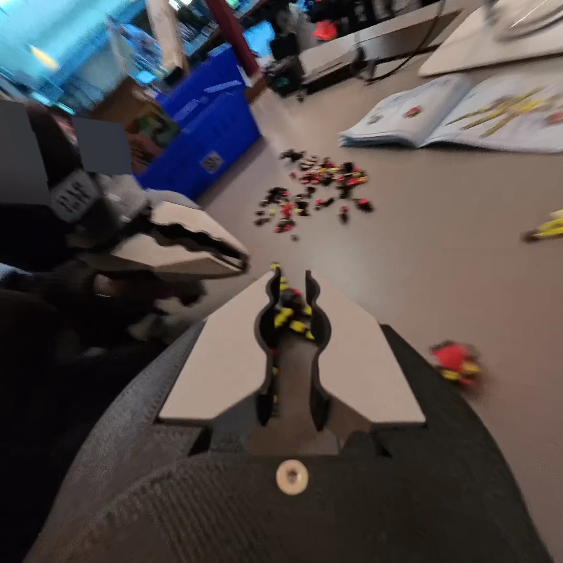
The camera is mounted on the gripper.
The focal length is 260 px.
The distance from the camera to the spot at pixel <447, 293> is 7.7 inches.
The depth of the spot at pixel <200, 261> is 7.5 inches.
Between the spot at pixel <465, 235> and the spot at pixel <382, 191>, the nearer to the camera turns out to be the spot at pixel <465, 235>.
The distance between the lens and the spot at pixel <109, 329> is 13.1 inches.
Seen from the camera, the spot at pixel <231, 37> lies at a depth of 34.4 inches.
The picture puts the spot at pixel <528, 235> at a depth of 7.3 inches.
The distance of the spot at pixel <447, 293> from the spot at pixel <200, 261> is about 7.3 inches.
